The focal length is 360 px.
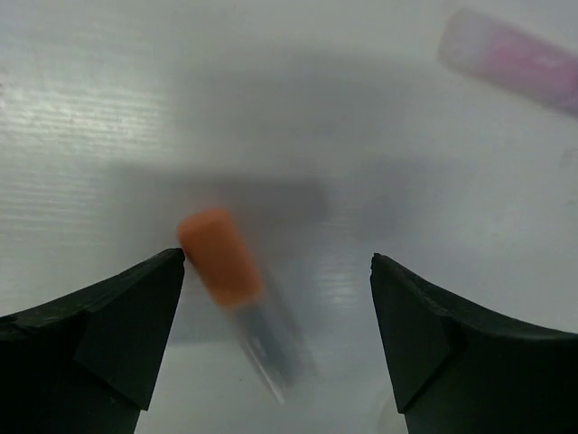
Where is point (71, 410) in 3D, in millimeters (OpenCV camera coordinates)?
(-47, 41, 76)

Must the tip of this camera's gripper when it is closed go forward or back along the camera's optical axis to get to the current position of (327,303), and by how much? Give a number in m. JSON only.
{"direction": "forward", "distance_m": 0.039}

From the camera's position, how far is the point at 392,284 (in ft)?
0.38

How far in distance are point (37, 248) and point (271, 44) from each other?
0.13 metres

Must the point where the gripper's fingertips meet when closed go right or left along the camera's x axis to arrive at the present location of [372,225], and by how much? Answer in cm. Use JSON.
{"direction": "right", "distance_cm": 4.9}

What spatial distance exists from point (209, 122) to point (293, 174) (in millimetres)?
44

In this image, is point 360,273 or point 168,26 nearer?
point 168,26

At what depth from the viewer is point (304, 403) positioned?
0.20 metres

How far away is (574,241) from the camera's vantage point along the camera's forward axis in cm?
21.9

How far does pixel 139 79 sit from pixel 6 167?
2.45 inches

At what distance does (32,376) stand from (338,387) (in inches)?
6.87

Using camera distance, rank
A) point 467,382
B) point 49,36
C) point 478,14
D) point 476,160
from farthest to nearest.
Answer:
point 476,160 → point 478,14 → point 49,36 → point 467,382

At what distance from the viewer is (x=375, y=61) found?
0.16 meters

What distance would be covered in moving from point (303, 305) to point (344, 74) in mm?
114

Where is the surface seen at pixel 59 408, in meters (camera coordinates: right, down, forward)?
(-0.047, 0.039, 0.072)

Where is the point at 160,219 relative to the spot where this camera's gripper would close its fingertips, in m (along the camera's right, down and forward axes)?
(-0.051, -0.017, 0.007)

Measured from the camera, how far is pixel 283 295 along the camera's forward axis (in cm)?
18.1

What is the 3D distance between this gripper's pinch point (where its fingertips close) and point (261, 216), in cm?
2.6

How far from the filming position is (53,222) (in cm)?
14.7

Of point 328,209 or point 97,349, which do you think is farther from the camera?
point 328,209

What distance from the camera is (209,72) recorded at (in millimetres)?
145

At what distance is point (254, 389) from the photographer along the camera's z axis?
19.2 centimetres

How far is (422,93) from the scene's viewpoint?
16.9cm

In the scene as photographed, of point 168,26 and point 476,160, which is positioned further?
point 476,160

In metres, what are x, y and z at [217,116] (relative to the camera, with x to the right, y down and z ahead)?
(-0.031, -0.044, 0.151)

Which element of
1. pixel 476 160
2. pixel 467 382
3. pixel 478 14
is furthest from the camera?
pixel 476 160

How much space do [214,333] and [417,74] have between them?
0.16 m
